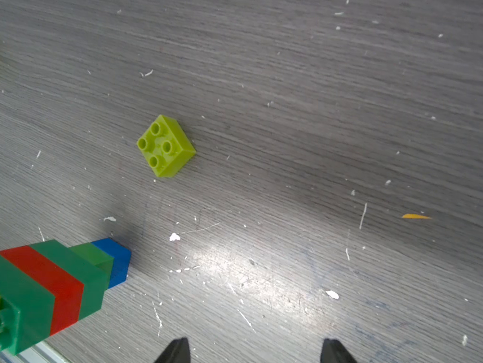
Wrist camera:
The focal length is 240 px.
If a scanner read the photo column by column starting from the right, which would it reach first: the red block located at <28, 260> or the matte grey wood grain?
the matte grey wood grain

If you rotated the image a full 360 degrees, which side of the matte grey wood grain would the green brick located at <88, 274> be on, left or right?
left

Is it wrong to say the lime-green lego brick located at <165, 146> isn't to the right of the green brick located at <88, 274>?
yes

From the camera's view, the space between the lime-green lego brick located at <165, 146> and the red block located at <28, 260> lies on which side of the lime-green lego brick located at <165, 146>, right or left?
left

